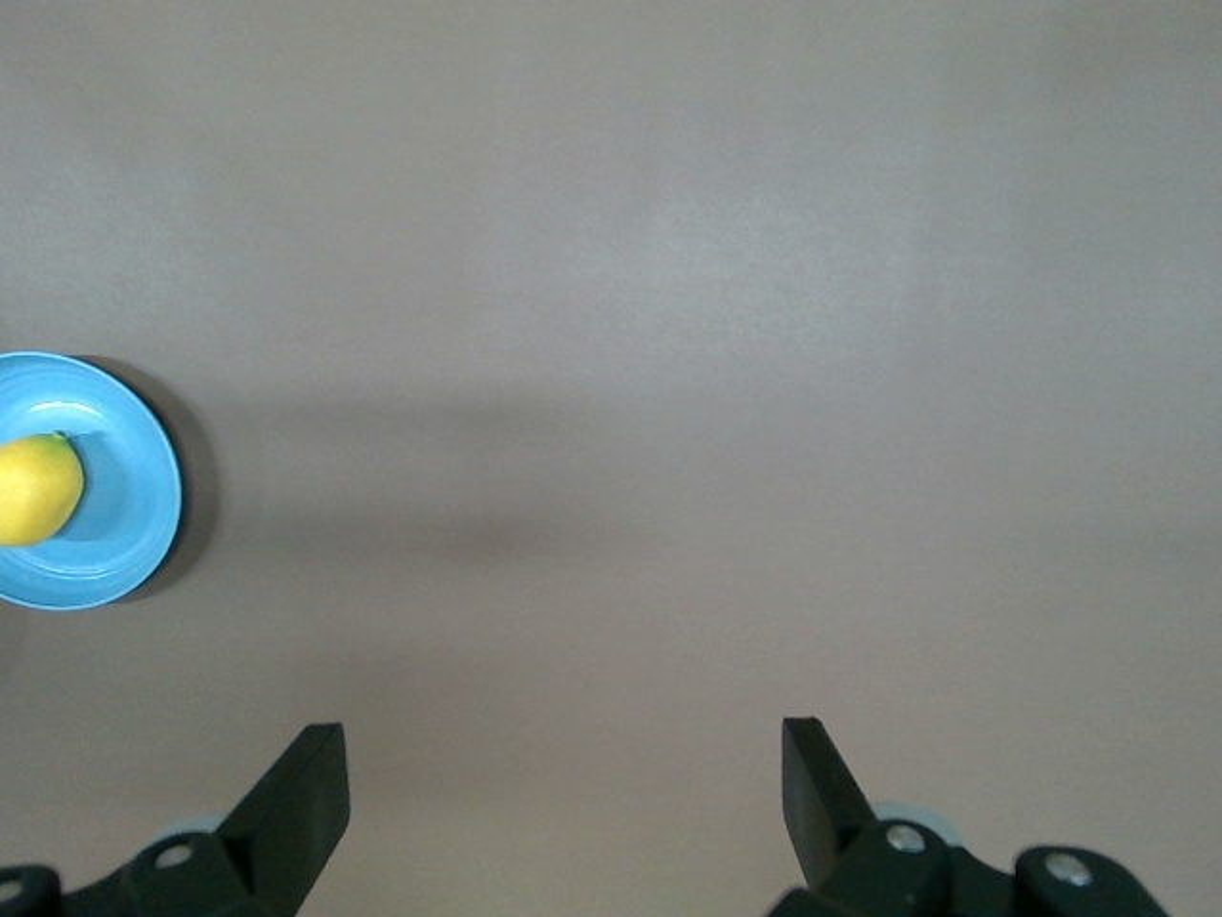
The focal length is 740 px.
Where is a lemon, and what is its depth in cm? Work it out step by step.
Pixel: (41, 467)
Endpoints: (42, 434), (42, 539)
Span in the image = 539 - 434 = 105 px
Real span ≈ 7.6 cm
Depth = focal length · real span / span in the image = 740 · 7.6 / 105 = 53.6 cm
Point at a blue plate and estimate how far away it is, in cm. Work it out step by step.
Pixel: (117, 539)
Endpoints: (90, 365), (90, 606)
Span in the image = 606 - 365 = 241 px
Real span ≈ 18.6 cm
Depth = focal length · real span / span in the image = 740 · 18.6 / 241 = 57.1 cm
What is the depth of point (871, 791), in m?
0.623
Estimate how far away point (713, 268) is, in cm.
55.1
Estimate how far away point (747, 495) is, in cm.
58.1
